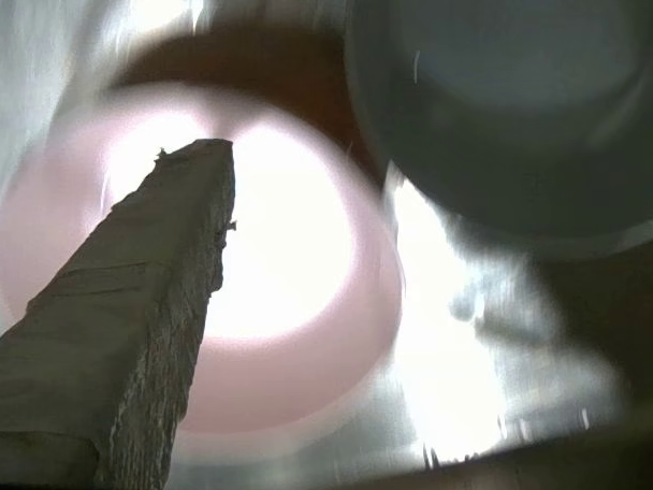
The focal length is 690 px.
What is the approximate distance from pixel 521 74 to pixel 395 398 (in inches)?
5.57

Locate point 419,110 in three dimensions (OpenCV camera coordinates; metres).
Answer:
(0.030, -0.043, 0.217)

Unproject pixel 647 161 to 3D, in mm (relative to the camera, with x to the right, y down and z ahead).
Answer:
(103, -27, 211)

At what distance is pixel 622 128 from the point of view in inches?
8.54

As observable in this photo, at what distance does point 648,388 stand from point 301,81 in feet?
0.61

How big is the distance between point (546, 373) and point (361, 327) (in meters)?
0.09

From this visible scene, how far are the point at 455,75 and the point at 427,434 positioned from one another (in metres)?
0.16

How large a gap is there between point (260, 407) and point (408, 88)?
0.12m

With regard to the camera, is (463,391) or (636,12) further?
(463,391)

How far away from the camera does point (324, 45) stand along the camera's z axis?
0.22 m

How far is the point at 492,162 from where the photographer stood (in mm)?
220

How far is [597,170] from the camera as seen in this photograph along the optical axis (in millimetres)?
216

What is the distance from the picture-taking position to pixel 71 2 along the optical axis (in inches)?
8.67

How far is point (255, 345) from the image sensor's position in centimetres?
25.9

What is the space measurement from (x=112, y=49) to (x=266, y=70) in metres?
0.05

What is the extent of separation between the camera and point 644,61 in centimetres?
21.3

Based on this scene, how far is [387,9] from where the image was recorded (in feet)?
0.70

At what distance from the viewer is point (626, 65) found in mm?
215

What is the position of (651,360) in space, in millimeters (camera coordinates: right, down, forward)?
(132, 47, 270)
